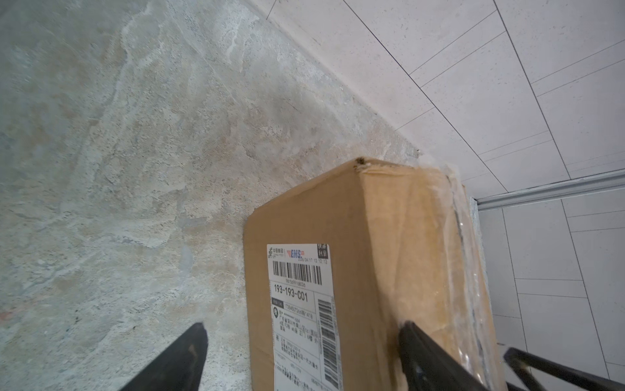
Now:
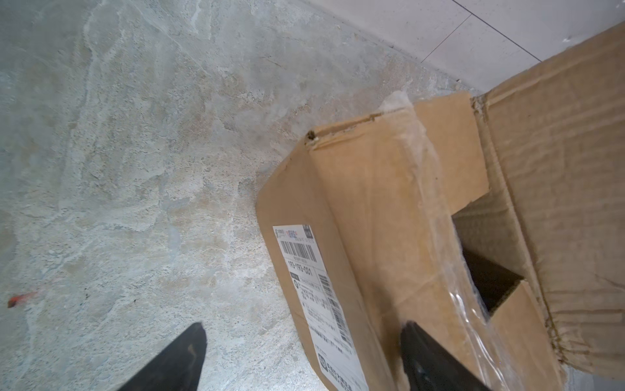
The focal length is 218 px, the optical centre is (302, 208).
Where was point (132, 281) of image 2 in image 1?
[134, 304]
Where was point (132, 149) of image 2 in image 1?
[154, 159]
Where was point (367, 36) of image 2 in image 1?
[361, 101]
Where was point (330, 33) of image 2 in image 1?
[336, 92]
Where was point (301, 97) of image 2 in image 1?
[311, 140]
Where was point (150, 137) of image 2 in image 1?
[175, 149]
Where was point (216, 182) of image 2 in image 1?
[233, 205]
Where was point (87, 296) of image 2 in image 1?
[77, 320]
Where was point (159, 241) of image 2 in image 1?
[170, 260]
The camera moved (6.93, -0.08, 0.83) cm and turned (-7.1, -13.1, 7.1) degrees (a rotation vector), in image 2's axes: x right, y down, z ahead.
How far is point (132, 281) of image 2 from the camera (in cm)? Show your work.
Same point in image 1: (134, 304)
Lens distortion: small, but non-square pixels can throw off triangulation
Depth by eye ≈ 18.9 cm
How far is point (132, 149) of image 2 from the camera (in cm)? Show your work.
Same point in image 1: (154, 159)
Lens distortion: small
Without the rotation = (154, 159) rotated by (7.1, 13.1, -7.1) degrees = (209, 152)
Shift in x = 209 − 132 = 77 px
Pixels from centre = 209 − 302 = -93 px
Depth = (focal length × move right − pixels from centre × move ahead) ÷ shift = (218 × 6.93 − (-93) × 0.83) ÷ 77 = (1510.74 − (-77.19)) ÷ 77 = 1587.93 ÷ 77 = 20.6 cm
